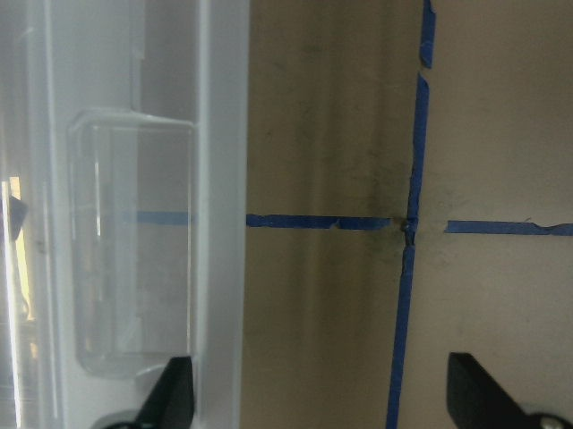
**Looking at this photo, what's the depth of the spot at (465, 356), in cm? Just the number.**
14.0

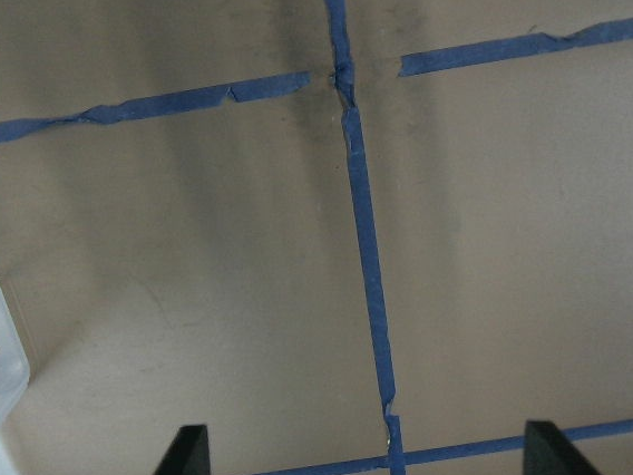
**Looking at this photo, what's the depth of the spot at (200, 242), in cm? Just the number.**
28.8

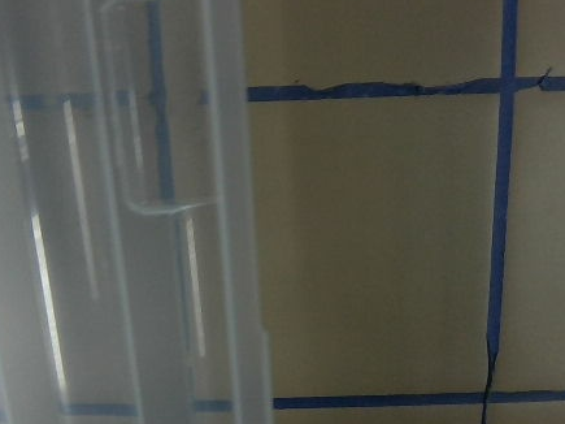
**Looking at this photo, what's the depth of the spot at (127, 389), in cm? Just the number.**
47.5

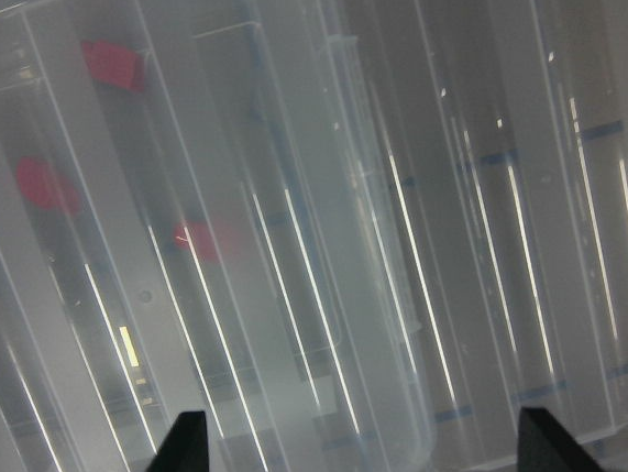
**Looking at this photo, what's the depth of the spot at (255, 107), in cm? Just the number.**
28.8

